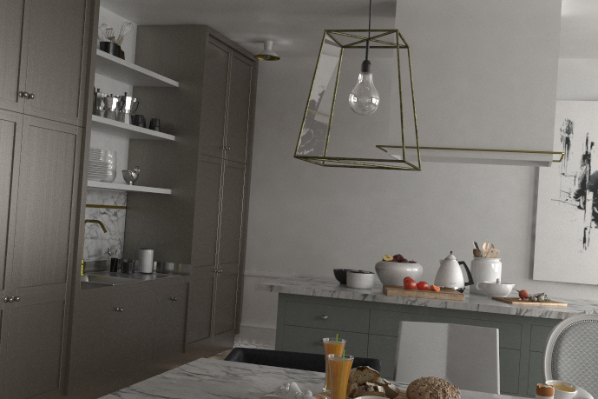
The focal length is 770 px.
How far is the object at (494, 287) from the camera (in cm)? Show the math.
Edges: (475, 285), (514, 287)
Real size ≈ 21.5 cm
Size in pixels = √((514 − 475)² + (287 − 285)²) = 39 px
Depth = focal length × real size / size in pixels = 770 × 21.5 / 39 = 424.5 cm
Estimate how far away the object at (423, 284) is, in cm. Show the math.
Edges: (403, 285), (439, 287)
Real size ≈ 19.5 cm
Size in pixels = √((439 − 403)² + (287 − 285)²) = 36 px
Depth = focal length × real size / size in pixels = 770 × 19.5 / 36 = 417.1 cm
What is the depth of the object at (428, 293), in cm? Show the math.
Edges: (382, 290), (464, 295)
Real size ≈ 44.0 cm
Size in pixels = √((464 − 382)² + (295 − 290)²) = 82 px
Depth = focal length × real size / size in pixels = 770 × 44.0 / 82 = 413.2 cm
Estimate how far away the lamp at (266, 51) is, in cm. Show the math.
Edges: (254, 56), (279, 56)
Real size ≈ 18.9 cm
Size in pixels = 279 − 254 = 25 px
Depth = focal length × real size / size in pixels = 770 × 18.9 / 25 = 582.1 cm
